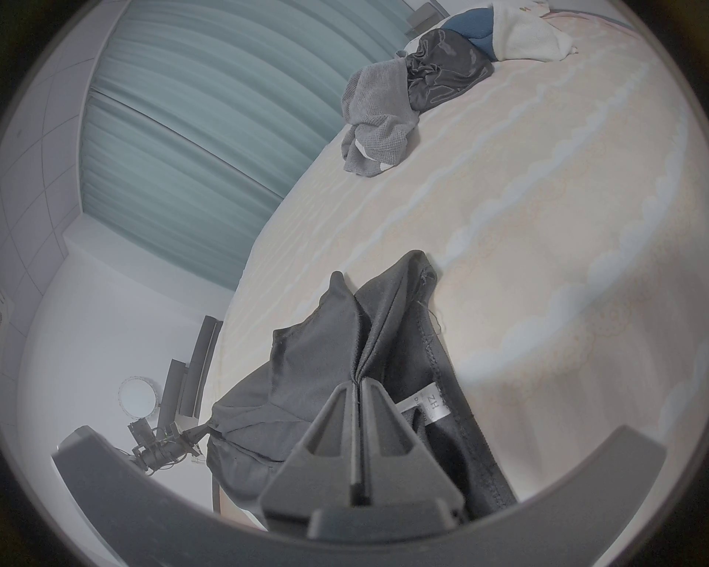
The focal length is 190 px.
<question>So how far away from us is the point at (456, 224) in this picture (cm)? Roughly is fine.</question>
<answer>13</answer>
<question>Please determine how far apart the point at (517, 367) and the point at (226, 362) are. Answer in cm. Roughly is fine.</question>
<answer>72</answer>
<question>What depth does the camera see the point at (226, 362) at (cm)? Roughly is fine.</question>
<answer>53</answer>
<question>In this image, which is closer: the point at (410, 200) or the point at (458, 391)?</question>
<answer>point at (458, 391)</answer>
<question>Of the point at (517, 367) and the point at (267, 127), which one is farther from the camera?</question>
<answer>point at (267, 127)</answer>
